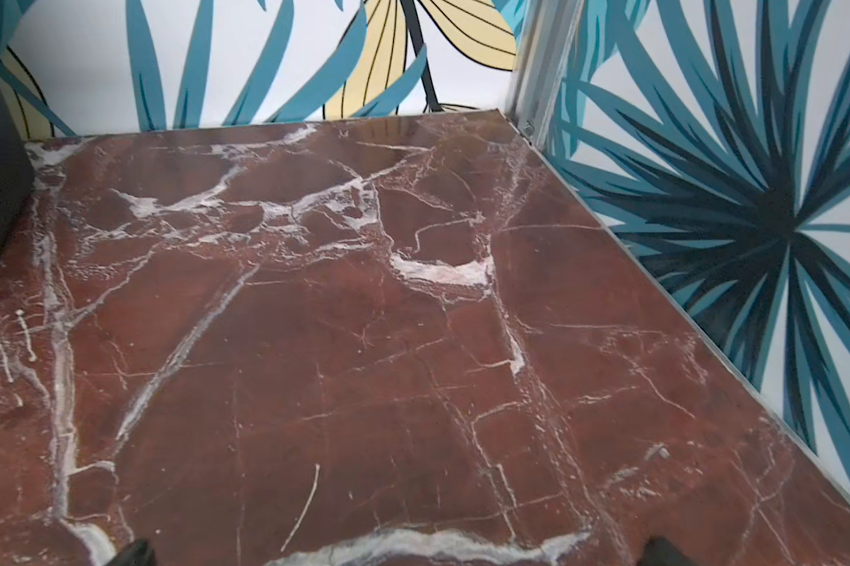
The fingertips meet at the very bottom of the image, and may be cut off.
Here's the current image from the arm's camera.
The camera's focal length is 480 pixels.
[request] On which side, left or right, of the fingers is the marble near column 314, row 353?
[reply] Left
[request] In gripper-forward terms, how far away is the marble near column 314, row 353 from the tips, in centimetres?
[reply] 14.4 centimetres
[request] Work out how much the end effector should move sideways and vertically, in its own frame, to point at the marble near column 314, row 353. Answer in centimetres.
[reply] Left 4.3 centimetres and down 4.9 centimetres
